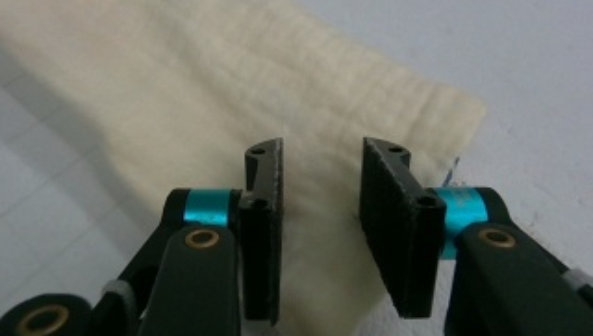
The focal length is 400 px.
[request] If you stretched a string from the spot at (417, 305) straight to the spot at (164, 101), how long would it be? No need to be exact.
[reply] 8 cm.
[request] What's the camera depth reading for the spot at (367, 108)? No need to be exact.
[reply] 11 cm.
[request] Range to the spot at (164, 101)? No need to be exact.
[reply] 11 cm.
